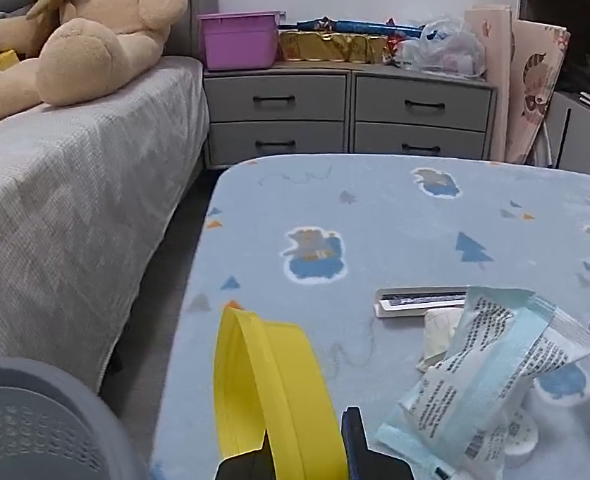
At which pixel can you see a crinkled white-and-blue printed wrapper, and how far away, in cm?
(486, 380), 17.8 cm

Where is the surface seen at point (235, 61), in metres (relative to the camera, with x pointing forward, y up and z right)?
(1.283, 0.567, -0.186)

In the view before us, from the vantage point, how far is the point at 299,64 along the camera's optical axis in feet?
4.49

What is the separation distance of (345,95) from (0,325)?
3.831 feet

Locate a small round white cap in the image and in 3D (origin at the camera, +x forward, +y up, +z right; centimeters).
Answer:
[518, 444], at (19.4, -10.6, 12.3)

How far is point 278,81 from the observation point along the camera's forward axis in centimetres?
130.1

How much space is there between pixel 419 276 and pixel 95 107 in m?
0.72

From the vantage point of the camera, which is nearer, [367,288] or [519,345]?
[519,345]

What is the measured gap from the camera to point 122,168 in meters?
0.78

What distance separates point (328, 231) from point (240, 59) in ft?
3.47

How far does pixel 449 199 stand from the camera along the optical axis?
0.48m

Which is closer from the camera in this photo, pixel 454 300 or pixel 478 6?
pixel 454 300

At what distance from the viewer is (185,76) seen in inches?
45.36

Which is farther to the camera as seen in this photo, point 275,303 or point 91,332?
point 91,332

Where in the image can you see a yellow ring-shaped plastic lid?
(275, 409)

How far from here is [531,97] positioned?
1309 millimetres

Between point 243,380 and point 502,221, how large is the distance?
1.276 feet

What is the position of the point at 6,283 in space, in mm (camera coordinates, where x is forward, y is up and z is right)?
(444, -35, -351)

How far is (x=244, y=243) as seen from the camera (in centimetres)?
39.2

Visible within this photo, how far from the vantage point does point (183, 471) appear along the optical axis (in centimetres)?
19.9

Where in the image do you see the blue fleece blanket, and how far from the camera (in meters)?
(521,225), 0.434 meters

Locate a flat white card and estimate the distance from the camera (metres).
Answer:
(416, 299), 0.300 metres
